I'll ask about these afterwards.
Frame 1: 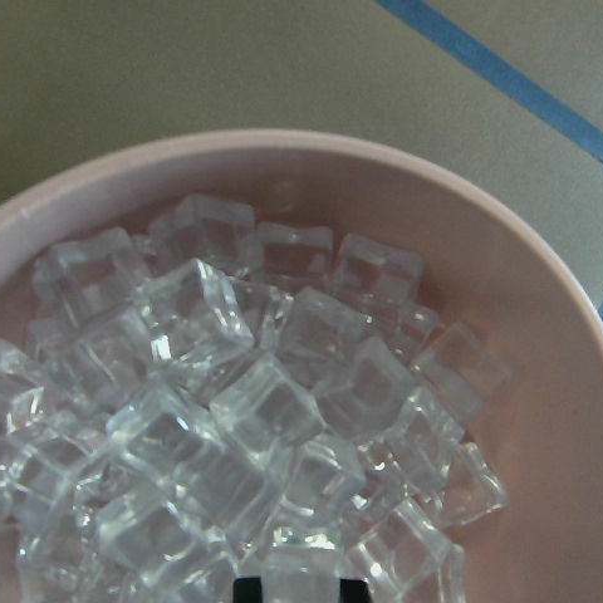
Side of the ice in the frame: left.
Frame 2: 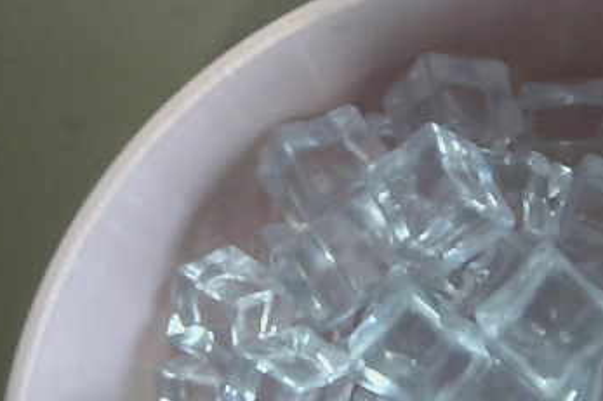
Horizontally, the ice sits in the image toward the right.
